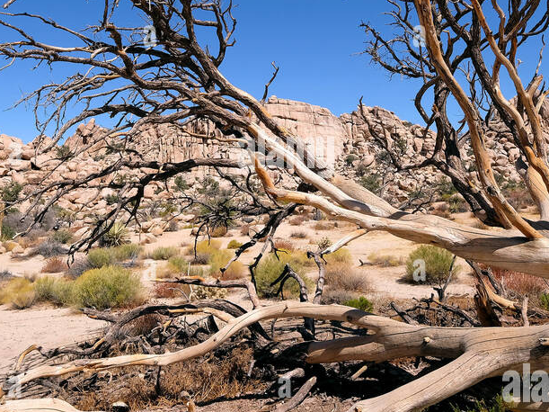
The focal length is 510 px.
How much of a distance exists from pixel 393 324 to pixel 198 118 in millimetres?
2804

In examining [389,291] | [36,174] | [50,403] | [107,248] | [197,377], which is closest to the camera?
[50,403]

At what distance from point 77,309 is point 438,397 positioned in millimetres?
8386

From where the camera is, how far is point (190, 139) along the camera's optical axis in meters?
5.89

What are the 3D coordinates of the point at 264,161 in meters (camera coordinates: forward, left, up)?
(5.07, 0.09, 0.45)

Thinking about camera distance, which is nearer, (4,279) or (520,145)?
(520,145)

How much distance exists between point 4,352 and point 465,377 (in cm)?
709

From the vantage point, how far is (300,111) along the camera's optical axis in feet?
251

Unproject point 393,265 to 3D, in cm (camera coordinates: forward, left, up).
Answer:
(1485, -346, -172)

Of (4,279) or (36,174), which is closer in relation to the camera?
(4,279)

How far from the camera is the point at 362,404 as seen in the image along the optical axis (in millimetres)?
4021

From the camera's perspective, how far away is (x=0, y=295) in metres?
11.9

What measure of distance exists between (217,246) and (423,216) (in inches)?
556

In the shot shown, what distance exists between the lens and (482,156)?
3.87 m

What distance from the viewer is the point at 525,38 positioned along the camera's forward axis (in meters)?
4.99

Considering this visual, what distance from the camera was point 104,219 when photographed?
5.27 metres

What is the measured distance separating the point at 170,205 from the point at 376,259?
1415 cm

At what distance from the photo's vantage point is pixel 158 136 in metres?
5.12

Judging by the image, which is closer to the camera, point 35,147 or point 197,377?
point 35,147

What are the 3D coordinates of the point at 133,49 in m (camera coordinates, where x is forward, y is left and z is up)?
(5.03, 1.38, 1.53)

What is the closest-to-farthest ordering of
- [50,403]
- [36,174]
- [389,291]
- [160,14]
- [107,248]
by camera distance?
[50,403] → [160,14] → [389,291] → [107,248] → [36,174]

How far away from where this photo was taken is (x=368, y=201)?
4525 millimetres

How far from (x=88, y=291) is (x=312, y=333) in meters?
6.28
